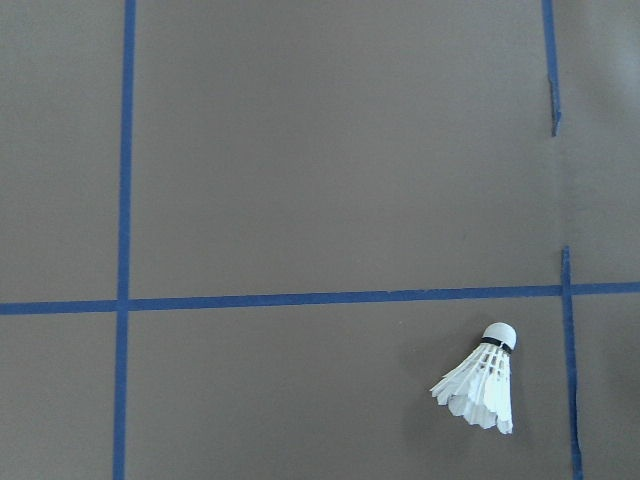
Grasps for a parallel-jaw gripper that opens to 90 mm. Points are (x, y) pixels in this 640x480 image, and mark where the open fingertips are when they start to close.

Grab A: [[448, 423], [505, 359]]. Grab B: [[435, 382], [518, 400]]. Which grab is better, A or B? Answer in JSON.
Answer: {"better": "B", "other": "slips"}

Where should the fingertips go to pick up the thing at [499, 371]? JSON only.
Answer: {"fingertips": [[425, 379], [530, 382]]}

